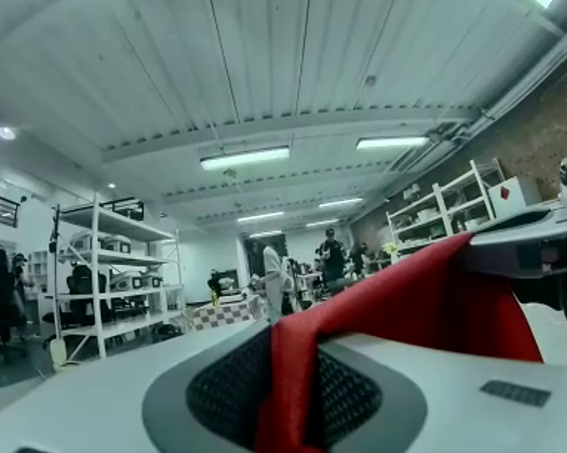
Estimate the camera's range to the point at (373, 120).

The point at (373, 120) sits 2.734 m from the camera.

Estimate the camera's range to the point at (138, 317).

The point at (138, 317) sits 2.930 m from the camera.

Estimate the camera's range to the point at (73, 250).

The point at (73, 250) sits 1.710 m from the camera.

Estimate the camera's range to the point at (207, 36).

The point at (207, 36) sits 1.422 m from the camera.

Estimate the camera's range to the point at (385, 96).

The point at (385, 96) sits 2.560 m from the camera.

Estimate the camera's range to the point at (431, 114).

The point at (431, 114) sits 2.795 m from the camera.

